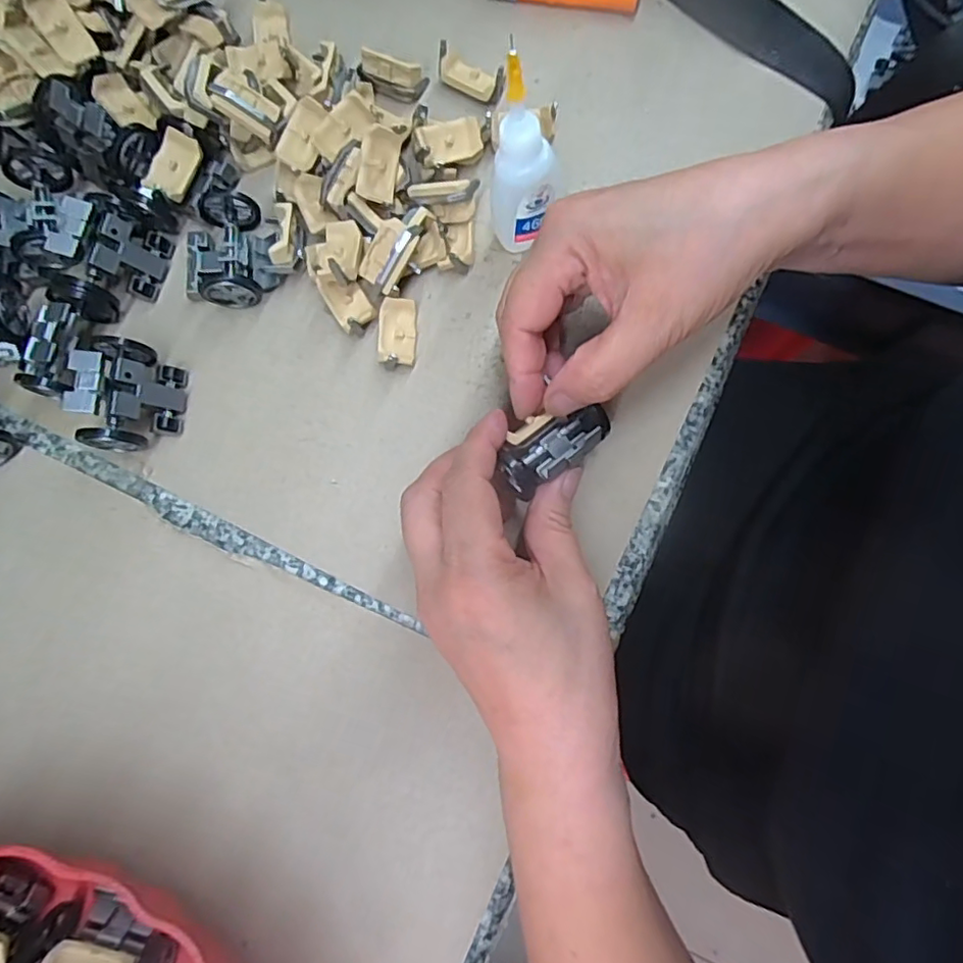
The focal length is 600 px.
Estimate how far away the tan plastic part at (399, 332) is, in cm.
28.5
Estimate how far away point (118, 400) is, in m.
0.254
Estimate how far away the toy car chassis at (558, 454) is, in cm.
24.5
